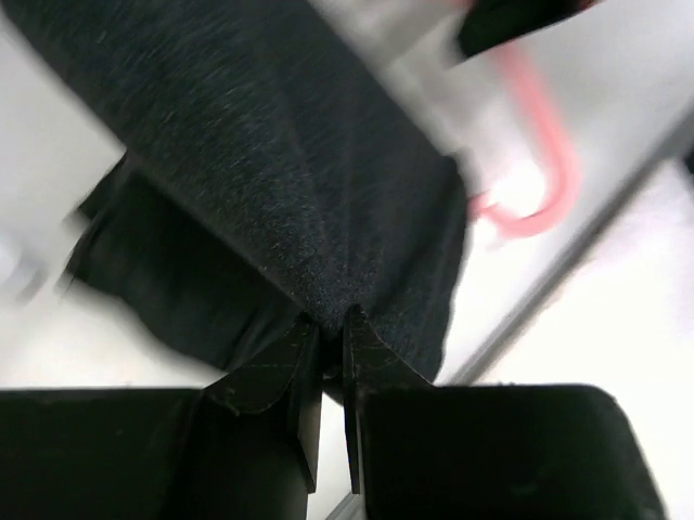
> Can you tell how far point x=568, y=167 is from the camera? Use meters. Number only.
0.410
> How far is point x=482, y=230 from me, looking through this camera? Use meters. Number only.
0.395
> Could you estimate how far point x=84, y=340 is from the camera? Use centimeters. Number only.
31.9
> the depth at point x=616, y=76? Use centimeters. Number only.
41.0
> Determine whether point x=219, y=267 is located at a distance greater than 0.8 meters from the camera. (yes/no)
No
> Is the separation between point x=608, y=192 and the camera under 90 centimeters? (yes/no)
Yes
